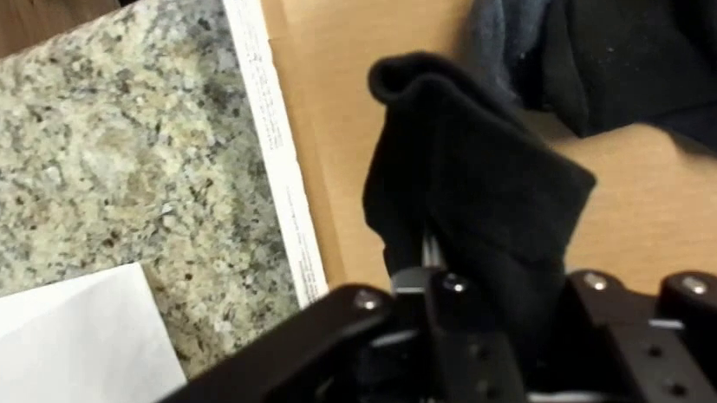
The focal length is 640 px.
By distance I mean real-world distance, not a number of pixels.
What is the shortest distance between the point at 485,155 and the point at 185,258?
1.081ft

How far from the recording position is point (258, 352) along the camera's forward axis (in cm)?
10.6

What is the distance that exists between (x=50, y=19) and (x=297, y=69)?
4.000 feet

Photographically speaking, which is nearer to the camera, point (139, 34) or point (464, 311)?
point (464, 311)

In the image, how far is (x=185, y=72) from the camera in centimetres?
39.3

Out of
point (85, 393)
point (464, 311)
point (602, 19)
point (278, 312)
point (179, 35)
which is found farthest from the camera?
point (278, 312)

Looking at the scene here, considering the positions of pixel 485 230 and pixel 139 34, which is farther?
pixel 139 34

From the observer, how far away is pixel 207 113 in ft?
1.297

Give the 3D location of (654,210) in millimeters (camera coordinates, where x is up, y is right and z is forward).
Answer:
(-5, 161, 346)

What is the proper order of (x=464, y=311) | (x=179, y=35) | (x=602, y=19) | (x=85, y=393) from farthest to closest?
(x=179, y=35)
(x=85, y=393)
(x=602, y=19)
(x=464, y=311)

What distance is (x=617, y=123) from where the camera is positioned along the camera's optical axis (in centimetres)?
33.0

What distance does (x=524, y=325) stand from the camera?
12.5cm

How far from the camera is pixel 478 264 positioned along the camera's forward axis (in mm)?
129

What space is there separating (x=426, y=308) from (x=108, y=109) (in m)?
0.348

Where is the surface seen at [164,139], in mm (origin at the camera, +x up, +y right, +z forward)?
(40, -124, 406)

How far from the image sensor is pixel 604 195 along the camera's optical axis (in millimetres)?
350

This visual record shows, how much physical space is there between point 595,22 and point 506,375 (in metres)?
0.273

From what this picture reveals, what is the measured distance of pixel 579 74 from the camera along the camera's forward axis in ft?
1.056

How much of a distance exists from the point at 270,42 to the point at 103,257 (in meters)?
0.192

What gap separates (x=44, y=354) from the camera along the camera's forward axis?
13.41 inches

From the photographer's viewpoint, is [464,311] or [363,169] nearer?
[464,311]

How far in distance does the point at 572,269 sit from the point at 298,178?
0.167m

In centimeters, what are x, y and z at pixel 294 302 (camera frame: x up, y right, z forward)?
(-6.5, -4.2, 41.2)
